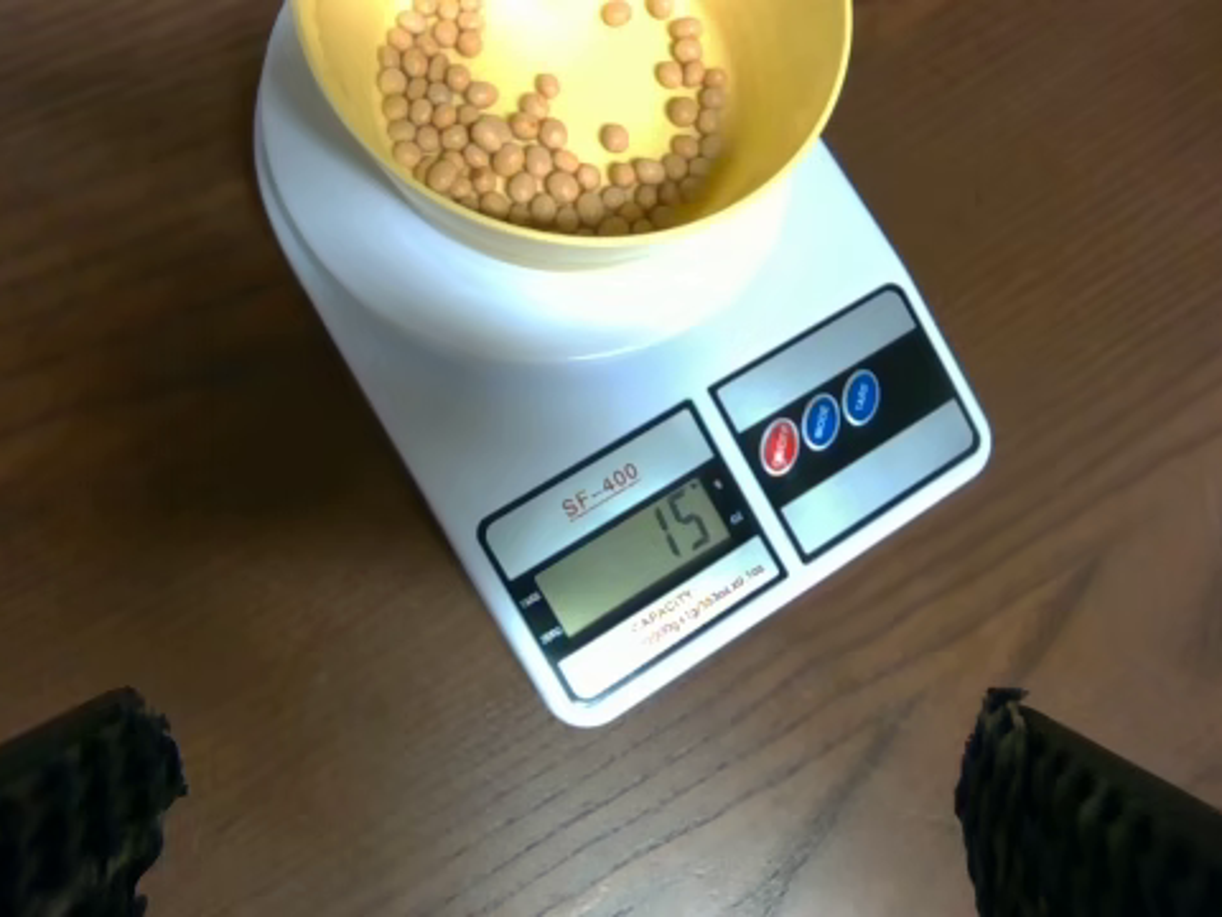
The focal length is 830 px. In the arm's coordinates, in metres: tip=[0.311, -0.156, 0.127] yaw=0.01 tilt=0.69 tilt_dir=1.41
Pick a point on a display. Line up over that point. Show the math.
Display: at (637, 551)
Going straight down, the gripper lands at: (502, 689)
Gap right in the image ≈ 0.033 m
Gap up in the image ≈ 0.036 m
Image right, in the arm's axes = (cos(yaw), sin(yaw)) = (cos(0.01), sin(0.01)) = (1.000, 0.010)
Image up, in the arm's axes = (-sin(yaw), cos(yaw)) = (-0.010, 1.000)
Move = gap right × image right + gap up × image up = 0.033 × (1.000, 0.010) + 0.036 × (-0.010, 1.000) = (0.033, 0.036) m
Target = tip + move = (0.311, -0.156) + (0.033, 0.036) = (0.344, -0.120) m
Distance to move = √(0.033² + 0.036²) = 0.049 m
Lined up before the move (within 0.02 m)? 0.049 ≥ 0.02, so no
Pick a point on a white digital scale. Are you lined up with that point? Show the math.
White digital scale: at (683, 419)
Going straight down, the gripper lands at: (502, 689)
Gap right in the image ≈ 0.046 m
Gap up in the image ≈ 0.072 m
Image right, in the arm's axes = (cos(yaw), sin(yaw)) = (cos(0.01), sin(0.01)) = (1.000, 0.010)
Image up, in the arm's axes = (-sin(yaw), cos(yaw)) = (-0.010, 1.000)
Move = gap right × image right + gap up × image up = 0.046 × (1.000, 0.010) + 0.072 × (-0.010, 1.000) = (0.045, 0.072) m
Target = tip + move = (0.311, -0.156) + (0.045, 0.072) = (0.356, -0.084) m
Distance to move = √(0.045² + 0.072²) = 0.085 m
Lined up (within 0.02 m)? 0.085 ≥ 0.02, so no
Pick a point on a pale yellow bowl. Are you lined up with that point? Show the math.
Pale yellow bowl: at (780, 42)
Going straight down, the gripper lands at: (502, 689)
Gap right in the image ≈ 0.059 m
Gap up in the image ≈ 0.154 m
Image right, in the arm's axes = (cos(yaw), sin(yaw)) = (cos(0.01), sin(0.01)) = (1.000, 0.010)
Image up, in the arm's axes = (-sin(yaw), cos(yaw)) = (-0.010, 1.000)
Move = gap right × image right + gap up × image up = 0.059 × (1.000, 0.010) + 0.154 × (-0.010, 1.000) = (0.057, 0.155) m
Target = tip + move = (0.311, -0.156) + (0.057, 0.155) = (0.368, -0.001) m
Distance to move = √(0.057² + 0.155²) = 0.165 m
Lined up (within 0.02 m)? 0.165 ≥ 0.02, so no
